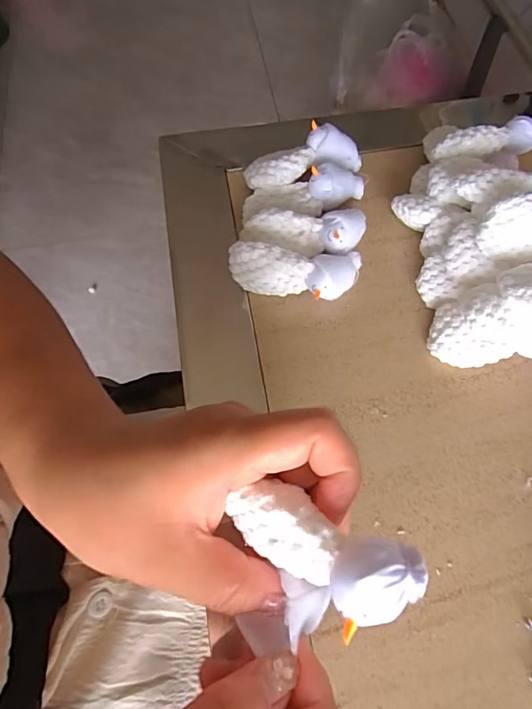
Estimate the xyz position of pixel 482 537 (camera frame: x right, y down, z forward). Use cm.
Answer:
(12.6, 10.6, 23.6)

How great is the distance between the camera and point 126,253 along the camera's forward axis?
1.253 meters

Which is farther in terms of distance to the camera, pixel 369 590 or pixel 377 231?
pixel 377 231

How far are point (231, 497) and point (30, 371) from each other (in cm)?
11.8

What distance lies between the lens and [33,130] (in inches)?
59.63

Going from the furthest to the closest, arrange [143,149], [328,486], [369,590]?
1. [143,149]
2. [328,486]
3. [369,590]

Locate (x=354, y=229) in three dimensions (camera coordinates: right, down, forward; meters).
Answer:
(0.064, -0.089, 0.294)

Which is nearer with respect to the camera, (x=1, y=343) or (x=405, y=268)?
(x=1, y=343)

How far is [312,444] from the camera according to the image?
6.16 inches

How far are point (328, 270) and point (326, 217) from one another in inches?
1.72

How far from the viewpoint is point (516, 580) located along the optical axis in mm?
226

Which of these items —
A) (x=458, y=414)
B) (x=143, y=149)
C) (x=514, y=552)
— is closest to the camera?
(x=514, y=552)

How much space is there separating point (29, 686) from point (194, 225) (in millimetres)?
336

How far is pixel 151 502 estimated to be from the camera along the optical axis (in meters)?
0.162

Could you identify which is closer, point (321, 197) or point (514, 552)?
point (514, 552)

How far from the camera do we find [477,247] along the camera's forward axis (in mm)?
256

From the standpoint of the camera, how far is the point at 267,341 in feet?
0.986

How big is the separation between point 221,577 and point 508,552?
17.0 cm

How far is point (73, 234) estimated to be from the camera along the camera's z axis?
1.317 m

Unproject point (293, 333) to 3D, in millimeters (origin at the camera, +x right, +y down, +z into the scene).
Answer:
(22, -15, 300)

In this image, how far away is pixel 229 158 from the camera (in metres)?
0.366

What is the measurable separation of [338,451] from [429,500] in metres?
0.127

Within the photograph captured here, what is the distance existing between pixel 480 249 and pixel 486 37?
1039 millimetres
